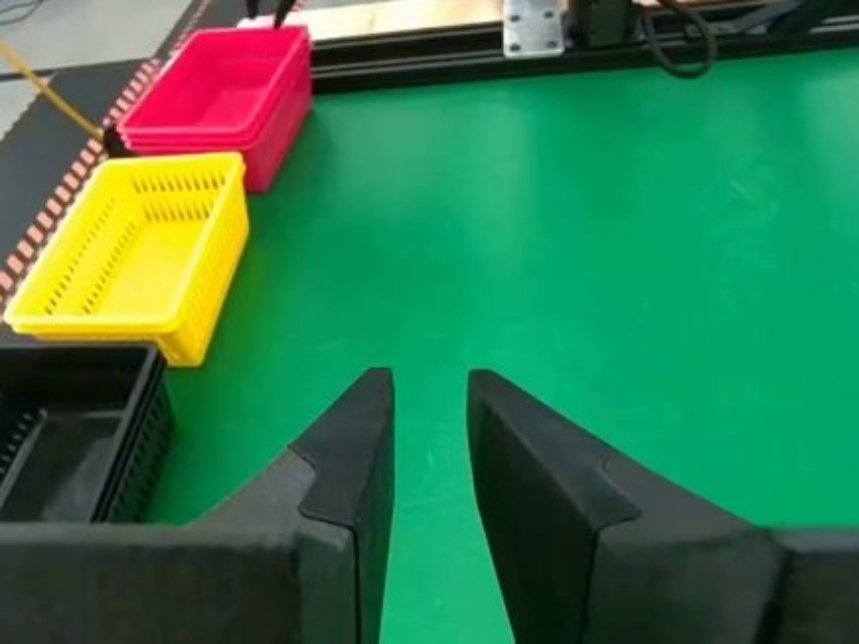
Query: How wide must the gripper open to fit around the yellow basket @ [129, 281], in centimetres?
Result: Roughly 11.9cm.
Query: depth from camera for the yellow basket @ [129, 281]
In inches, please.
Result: It's about 18.0in away.
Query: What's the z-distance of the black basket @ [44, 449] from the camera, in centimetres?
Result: The black basket @ [44, 449] sits about 38.0cm away.
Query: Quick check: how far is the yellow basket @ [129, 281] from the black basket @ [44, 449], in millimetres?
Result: About 130mm, straight-line.
